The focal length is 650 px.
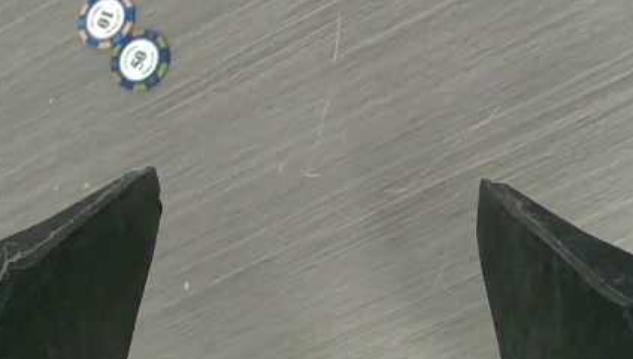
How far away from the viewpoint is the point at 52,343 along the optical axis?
9.8 centimetres

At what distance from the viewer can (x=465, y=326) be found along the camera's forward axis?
33.6 centimetres

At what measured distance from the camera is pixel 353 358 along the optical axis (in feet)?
1.143

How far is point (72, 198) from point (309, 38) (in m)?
0.177

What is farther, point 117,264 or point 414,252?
point 414,252

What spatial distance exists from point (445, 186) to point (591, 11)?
0.124m

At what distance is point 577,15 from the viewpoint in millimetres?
341

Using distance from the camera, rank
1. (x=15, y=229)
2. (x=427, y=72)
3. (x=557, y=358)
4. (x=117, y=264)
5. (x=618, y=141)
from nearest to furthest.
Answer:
(x=557, y=358) → (x=117, y=264) → (x=618, y=141) → (x=427, y=72) → (x=15, y=229)

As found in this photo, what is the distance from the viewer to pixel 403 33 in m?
0.364

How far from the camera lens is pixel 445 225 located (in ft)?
1.132

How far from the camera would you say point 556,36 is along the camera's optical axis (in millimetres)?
343

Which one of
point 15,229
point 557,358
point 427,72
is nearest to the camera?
point 557,358

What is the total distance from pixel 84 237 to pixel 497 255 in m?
0.079

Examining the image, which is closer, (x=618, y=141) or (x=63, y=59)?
(x=618, y=141)

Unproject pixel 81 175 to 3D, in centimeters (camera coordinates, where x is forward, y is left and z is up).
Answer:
(40.4, 14.6, 0.3)

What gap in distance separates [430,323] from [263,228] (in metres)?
0.105

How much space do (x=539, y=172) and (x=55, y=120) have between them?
0.296m

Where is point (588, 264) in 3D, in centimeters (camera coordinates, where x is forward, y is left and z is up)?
(9.5, -4.0, -1.2)

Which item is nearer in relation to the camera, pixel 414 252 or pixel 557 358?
pixel 557 358

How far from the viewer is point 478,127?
1.139ft

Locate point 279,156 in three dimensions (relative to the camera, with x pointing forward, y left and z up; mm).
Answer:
(373, 21, 14)

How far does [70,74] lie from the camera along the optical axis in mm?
417

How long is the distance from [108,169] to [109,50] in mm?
78
